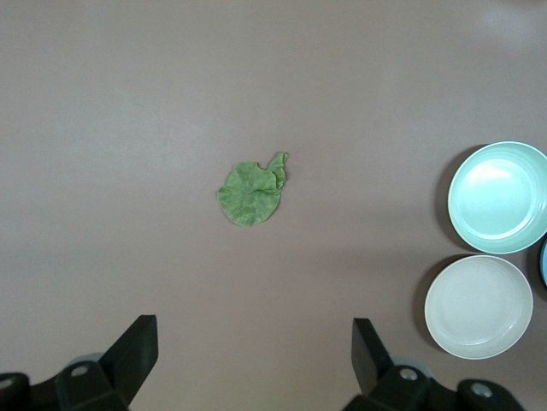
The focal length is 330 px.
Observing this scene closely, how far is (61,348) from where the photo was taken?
0.628m

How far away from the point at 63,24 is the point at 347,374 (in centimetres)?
81.3

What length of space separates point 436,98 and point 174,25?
0.473 metres

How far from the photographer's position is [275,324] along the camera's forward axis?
626 mm

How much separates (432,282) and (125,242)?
0.566 meters

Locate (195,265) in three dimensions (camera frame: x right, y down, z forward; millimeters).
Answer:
(-150, 103, 612)

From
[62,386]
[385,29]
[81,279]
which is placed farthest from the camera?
[81,279]

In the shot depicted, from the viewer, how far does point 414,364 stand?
2.085ft

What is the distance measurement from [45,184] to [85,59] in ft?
0.764

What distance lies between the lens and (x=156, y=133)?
1.918ft

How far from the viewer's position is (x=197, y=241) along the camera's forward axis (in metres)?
0.607

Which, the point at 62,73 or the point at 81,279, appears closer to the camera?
the point at 62,73

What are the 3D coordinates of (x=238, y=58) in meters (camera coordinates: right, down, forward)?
(-0.066, -0.260, 0.571)

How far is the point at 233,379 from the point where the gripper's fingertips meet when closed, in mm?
548

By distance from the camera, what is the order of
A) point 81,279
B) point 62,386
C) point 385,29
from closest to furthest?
point 62,386, point 385,29, point 81,279

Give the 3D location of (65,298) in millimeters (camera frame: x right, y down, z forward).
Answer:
(-397, 168, 618)

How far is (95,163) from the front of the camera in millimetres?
590

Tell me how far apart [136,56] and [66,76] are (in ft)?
0.420

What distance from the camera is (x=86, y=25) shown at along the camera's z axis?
1.848ft

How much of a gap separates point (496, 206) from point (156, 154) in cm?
61.8

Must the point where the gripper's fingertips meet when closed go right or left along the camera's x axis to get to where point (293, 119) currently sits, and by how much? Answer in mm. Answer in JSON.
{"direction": "right", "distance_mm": 41}

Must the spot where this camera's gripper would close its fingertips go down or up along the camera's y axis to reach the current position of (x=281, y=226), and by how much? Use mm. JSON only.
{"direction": "up", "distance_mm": 31}

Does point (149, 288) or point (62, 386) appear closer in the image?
point (62, 386)

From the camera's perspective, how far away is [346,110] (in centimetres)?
58.2

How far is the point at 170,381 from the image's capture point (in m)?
0.637

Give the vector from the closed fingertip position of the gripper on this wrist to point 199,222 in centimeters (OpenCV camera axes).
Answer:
(-12.9, -3.9, 43.9)

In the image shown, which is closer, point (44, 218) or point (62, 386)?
point (62, 386)
